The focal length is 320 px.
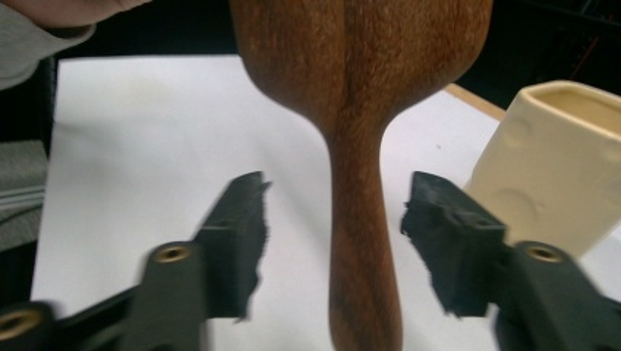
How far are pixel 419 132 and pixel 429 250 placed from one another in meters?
0.31

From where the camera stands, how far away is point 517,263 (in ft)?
0.21

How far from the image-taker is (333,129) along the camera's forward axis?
0.308 ft

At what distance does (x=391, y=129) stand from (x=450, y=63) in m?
0.29

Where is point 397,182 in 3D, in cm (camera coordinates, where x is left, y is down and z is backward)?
(-8.0, 0.6, -28.9)

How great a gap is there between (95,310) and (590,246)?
0.815ft

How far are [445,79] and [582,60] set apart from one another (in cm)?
209.9

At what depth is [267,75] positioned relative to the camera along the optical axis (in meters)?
0.09

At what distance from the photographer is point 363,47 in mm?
86

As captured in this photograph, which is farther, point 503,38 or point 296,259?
point 503,38

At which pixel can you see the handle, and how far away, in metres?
(359, 220), 0.091 metres

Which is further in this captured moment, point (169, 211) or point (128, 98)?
point (128, 98)

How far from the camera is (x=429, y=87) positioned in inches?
3.67

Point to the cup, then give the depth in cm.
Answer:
[557, 163], 17.9 cm

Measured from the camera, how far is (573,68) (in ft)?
5.40

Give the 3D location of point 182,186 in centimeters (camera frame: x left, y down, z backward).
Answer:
(9.9, 0.9, -24.6)

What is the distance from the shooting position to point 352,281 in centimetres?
9.1

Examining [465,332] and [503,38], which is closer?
[465,332]

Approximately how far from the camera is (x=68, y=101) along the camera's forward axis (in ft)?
1.04
